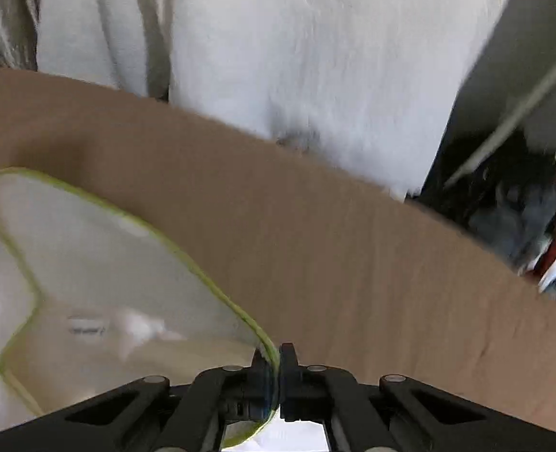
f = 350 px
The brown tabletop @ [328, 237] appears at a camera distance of 368mm.
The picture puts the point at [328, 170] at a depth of 402mm.
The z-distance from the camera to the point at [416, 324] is 348mm.
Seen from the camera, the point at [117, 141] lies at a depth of 373mm.
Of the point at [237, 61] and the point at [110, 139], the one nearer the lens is the point at [110, 139].
